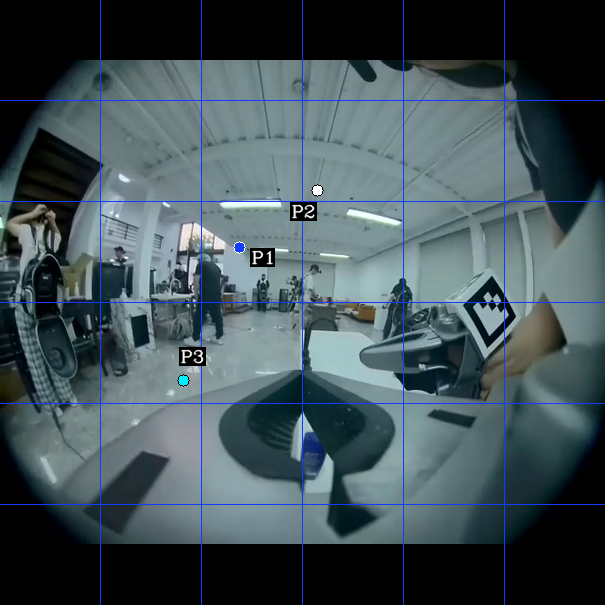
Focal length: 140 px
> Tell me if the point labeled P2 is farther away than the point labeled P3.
Yep
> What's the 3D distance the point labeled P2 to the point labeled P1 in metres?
3.54m
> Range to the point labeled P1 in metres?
4.78m
